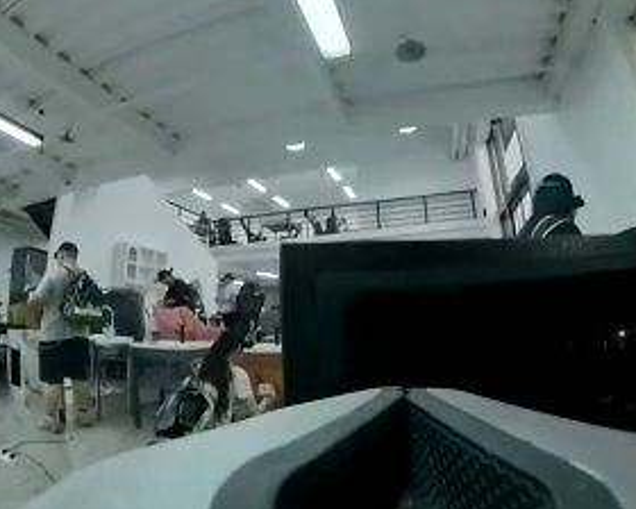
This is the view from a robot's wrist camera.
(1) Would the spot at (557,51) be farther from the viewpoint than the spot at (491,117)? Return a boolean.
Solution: false
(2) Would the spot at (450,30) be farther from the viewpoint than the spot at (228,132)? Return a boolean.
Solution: false
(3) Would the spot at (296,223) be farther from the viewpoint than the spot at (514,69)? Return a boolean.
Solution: true
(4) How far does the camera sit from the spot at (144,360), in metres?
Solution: 3.46 meters
